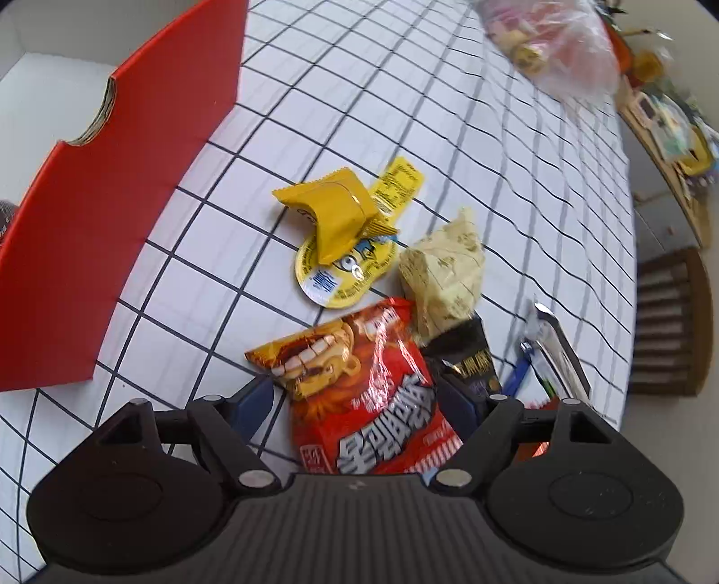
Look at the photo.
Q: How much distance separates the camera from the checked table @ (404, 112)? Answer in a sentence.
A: The camera depth at the checked table @ (404, 112) is 24.6 centimeters.
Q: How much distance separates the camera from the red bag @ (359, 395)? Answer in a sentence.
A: The camera depth at the red bag @ (359, 395) is 16.3 centimeters.
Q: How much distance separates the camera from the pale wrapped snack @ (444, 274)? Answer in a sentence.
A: The camera depth at the pale wrapped snack @ (444, 274) is 17.7 centimeters.
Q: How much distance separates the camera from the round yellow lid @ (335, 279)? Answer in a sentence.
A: The camera depth at the round yellow lid @ (335, 279) is 19.2 centimeters.
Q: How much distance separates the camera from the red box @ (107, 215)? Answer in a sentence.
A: The camera depth at the red box @ (107, 215) is 11.3 centimeters.
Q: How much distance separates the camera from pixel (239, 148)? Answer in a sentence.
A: The camera depth at pixel (239, 148) is 19.4 centimeters.
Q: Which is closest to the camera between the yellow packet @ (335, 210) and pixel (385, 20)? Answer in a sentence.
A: Comparing the yellow packet @ (335, 210) with pixel (385, 20), the nearer to the camera is the yellow packet @ (335, 210).
